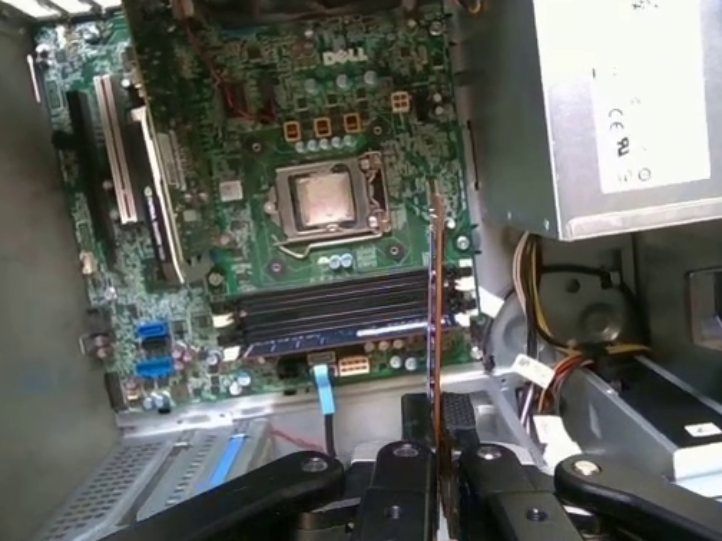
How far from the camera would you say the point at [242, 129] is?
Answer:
34.9 cm
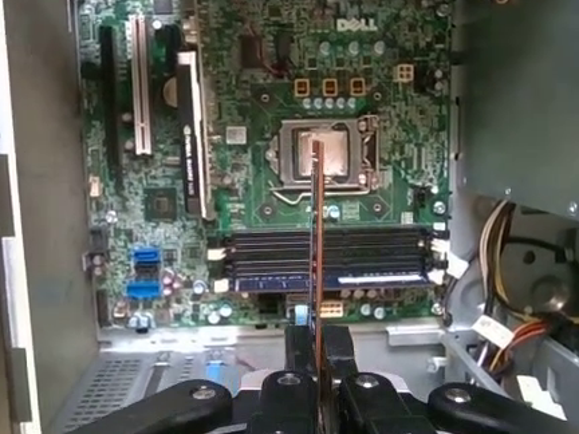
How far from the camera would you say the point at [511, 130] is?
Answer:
29.7 cm
